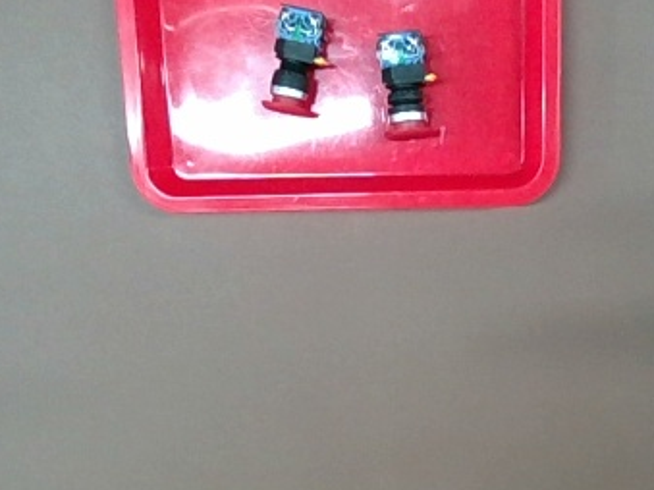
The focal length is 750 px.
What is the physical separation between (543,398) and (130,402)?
1.176 ft

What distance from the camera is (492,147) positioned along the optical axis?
0.593 metres

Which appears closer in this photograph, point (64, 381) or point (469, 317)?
point (469, 317)

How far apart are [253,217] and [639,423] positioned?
369 mm

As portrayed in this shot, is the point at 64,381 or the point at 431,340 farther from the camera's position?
the point at 64,381

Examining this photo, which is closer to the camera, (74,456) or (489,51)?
(489,51)

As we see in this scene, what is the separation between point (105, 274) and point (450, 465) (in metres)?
0.337

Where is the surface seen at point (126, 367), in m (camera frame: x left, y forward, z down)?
(0.172, 0.668, 0.107)

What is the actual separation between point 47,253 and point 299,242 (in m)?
0.216

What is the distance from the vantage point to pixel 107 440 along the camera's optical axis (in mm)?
680

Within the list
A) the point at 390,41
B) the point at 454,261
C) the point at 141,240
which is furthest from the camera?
the point at 141,240

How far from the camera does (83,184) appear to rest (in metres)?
0.652

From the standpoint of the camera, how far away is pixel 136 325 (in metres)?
0.662

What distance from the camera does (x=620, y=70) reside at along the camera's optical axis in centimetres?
57.0

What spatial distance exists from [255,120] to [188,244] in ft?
0.385

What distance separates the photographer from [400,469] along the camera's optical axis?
2.101 feet

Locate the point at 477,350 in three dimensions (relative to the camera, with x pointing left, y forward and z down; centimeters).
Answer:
(-12.7, 61.6, 8.9)

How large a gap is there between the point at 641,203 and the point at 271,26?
0.327 meters

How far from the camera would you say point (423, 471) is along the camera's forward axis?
63.7 centimetres

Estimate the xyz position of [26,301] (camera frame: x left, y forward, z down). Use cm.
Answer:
(25.5, 67.4, 5.0)

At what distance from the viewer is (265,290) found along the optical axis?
63.9cm

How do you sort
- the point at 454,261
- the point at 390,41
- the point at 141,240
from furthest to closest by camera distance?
the point at 141,240
the point at 454,261
the point at 390,41

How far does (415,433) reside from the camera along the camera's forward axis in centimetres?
63.4
